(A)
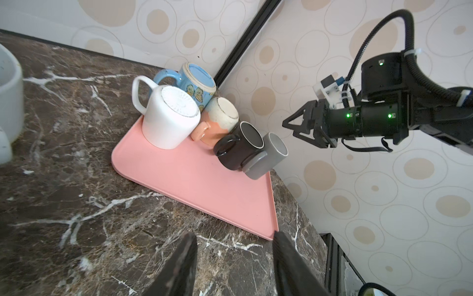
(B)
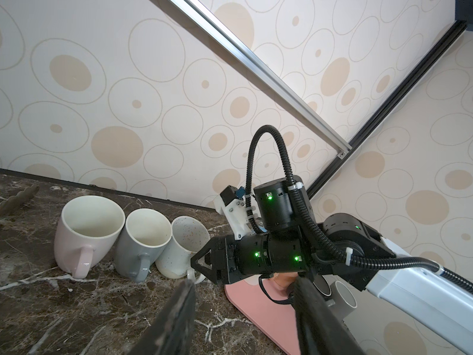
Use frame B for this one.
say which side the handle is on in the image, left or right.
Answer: left
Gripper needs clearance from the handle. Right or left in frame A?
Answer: right
